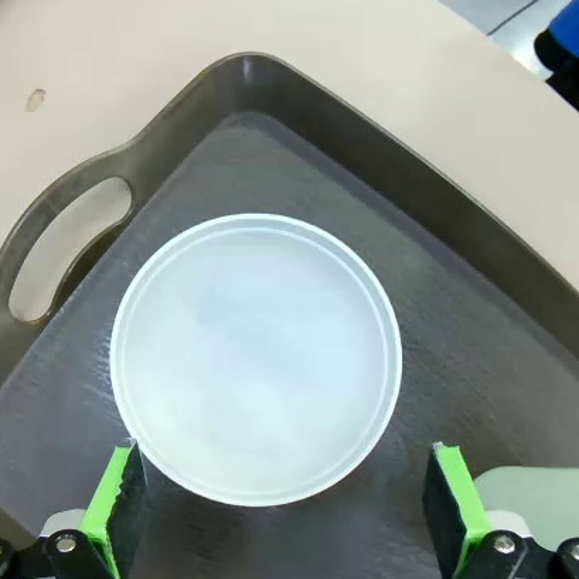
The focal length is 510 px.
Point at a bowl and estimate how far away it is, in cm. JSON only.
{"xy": [256, 360], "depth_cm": 23.9}
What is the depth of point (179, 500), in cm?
23.1
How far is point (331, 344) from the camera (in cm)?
22.8
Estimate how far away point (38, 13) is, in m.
0.269
